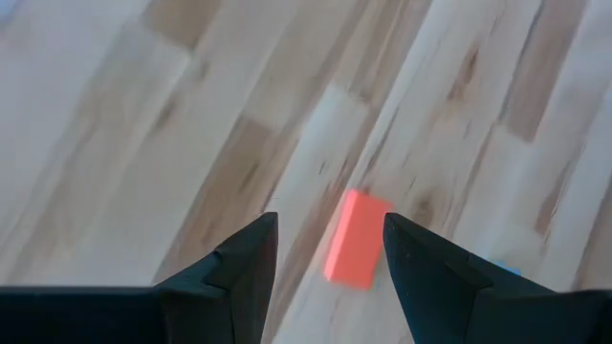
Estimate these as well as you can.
L/R of the red-orange bar block w.r.t. gripper	right
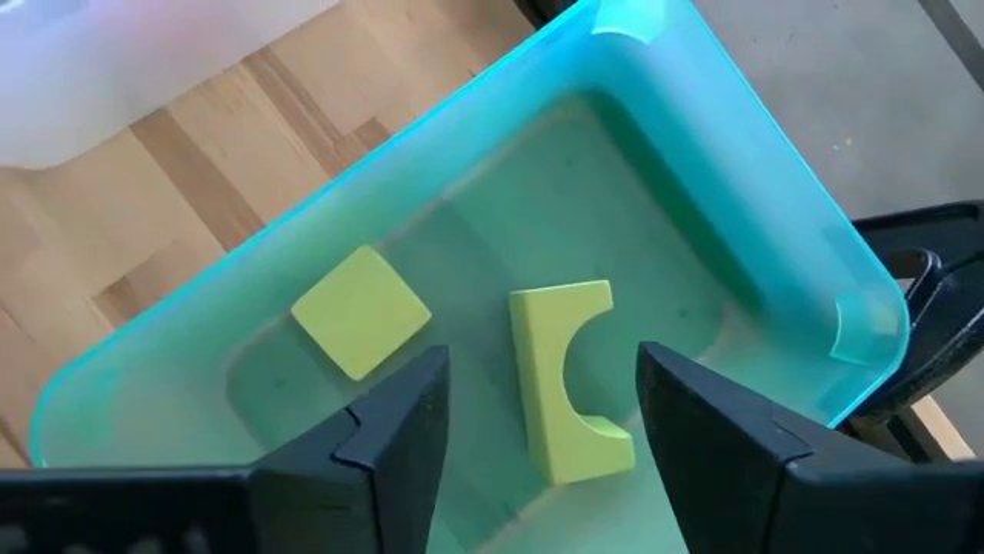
L/R of the translucent teal plastic bin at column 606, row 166 w.r.t. gripper	right
